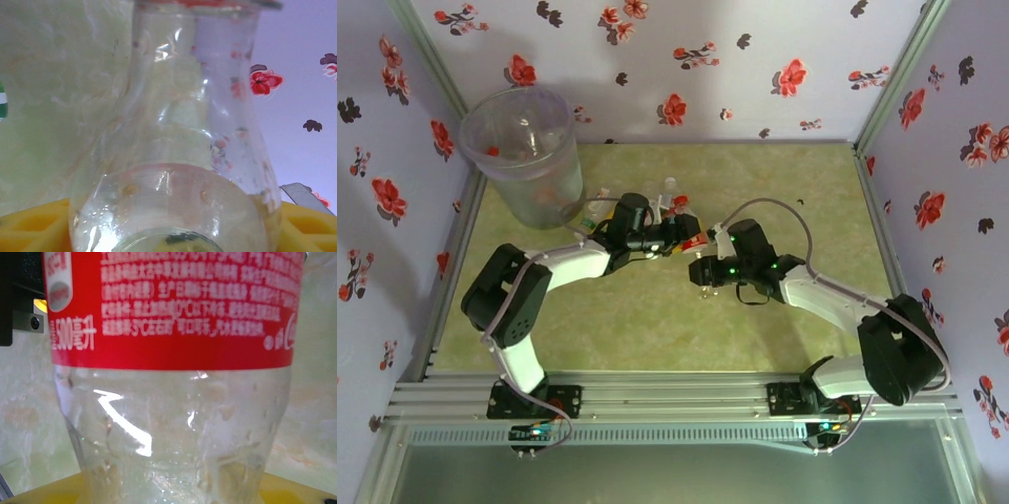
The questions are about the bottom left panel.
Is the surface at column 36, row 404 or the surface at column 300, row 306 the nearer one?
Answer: surface at column 300, row 306
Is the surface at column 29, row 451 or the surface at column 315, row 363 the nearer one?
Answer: surface at column 315, row 363
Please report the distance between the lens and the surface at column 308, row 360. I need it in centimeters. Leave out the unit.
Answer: 16.3
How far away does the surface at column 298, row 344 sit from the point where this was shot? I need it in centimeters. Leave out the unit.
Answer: 16.8
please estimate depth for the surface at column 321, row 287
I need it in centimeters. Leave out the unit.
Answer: 16.7
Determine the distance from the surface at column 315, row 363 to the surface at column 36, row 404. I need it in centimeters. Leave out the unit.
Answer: 32.7
